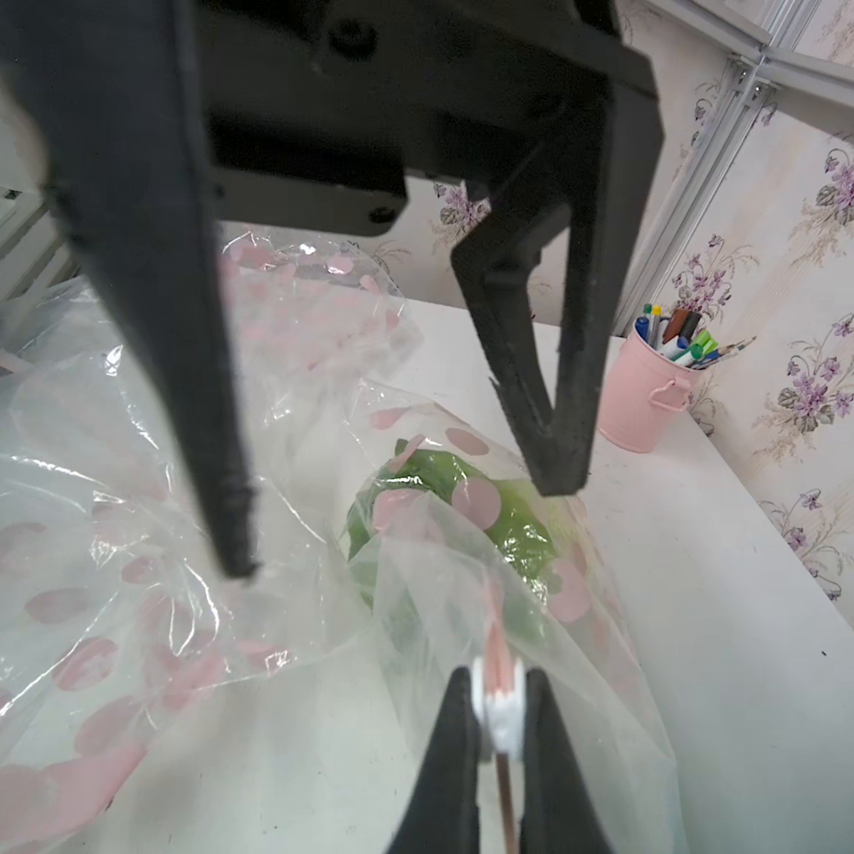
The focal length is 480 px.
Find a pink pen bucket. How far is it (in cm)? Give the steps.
Pixel: (647, 386)
Edge pixels: (620, 447), (664, 356)
Apparent size = sqrt((664 - 620)^2 + (447 - 356)^2) = 101 px
Actual size ≈ 11.3 cm
Distance from the camera = focal length * actual size / apparent size = 480 * 11.3 / 101 = 53.7 cm
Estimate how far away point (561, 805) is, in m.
0.064
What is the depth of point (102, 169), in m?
0.054
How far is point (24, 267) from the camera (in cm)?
43.5
